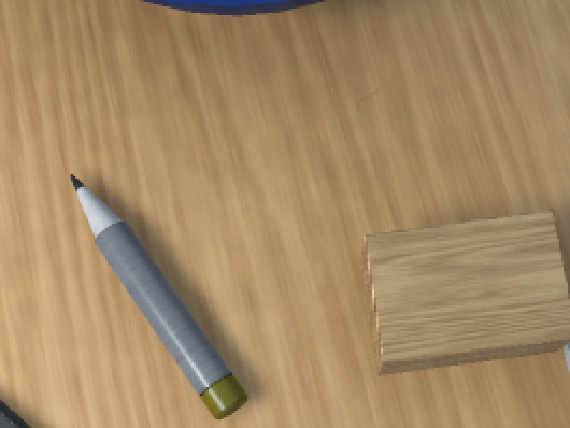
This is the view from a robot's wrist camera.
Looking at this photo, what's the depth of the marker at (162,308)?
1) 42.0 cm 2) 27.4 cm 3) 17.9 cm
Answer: 2)
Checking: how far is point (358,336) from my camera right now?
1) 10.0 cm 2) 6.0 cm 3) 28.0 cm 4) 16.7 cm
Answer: 3)
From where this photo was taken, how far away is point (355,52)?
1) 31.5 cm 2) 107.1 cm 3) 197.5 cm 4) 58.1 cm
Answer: 1)
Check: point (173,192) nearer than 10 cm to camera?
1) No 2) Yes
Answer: 1)
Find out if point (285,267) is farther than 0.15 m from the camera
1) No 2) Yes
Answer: 2)
